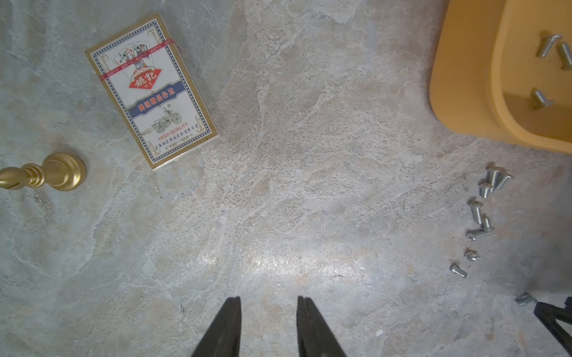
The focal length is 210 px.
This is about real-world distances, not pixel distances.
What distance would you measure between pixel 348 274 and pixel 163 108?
0.705 ft

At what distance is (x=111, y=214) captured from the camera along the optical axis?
174 millimetres

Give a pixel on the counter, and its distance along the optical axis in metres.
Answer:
(304, 189), 0.196 metres

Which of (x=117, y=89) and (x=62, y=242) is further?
(x=62, y=242)

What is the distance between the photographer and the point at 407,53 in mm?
191

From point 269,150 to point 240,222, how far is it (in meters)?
0.066

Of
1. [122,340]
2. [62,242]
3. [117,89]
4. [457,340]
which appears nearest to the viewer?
[117,89]

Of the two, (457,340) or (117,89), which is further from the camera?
(457,340)

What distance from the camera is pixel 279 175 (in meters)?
0.190

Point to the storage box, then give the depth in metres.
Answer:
(463,66), 0.159 metres

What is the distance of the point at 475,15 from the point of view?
154 millimetres

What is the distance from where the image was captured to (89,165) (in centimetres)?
16.5

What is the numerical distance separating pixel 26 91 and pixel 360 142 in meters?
0.271

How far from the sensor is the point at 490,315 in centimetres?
24.9

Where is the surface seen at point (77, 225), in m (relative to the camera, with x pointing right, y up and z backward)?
(-0.179, -0.037, -0.170)

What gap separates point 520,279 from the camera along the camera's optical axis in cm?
24.7

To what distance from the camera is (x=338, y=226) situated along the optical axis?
0.206 meters

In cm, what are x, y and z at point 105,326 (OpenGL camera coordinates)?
(-17.0, -13.0, -18.7)

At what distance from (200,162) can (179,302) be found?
126 millimetres
